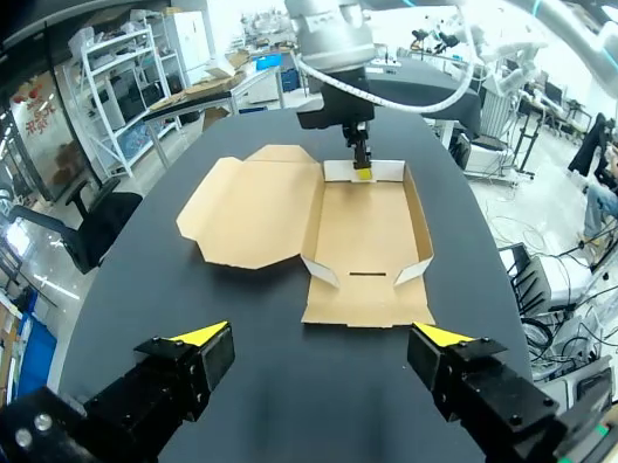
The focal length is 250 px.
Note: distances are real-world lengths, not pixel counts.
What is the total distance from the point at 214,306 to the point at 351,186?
28.9 centimetres

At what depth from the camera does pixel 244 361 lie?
0.238 meters

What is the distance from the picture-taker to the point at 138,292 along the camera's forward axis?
31.5 centimetres

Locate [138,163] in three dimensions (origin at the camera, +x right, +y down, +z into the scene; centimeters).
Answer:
(-214.1, -88.0, 246.7)

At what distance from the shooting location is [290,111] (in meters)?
0.725

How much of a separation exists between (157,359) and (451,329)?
0.281m

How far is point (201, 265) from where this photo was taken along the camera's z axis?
1.106 ft

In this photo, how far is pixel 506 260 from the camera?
99.9 cm

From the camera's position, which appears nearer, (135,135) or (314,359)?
(314,359)

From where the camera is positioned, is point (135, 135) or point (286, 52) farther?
point (286, 52)

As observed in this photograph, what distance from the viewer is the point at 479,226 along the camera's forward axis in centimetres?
32.8

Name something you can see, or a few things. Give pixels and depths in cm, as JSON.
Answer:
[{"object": "box", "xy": [366, 228], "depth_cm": 34.7}]

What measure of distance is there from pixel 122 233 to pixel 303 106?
44.9 cm

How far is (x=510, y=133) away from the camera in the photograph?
54.90 inches

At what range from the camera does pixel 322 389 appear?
209 millimetres

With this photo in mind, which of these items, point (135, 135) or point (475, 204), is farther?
point (135, 135)

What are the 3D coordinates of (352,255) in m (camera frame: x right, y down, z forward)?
(0.057, 0.031, 0.318)

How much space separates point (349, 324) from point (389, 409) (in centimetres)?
10.3
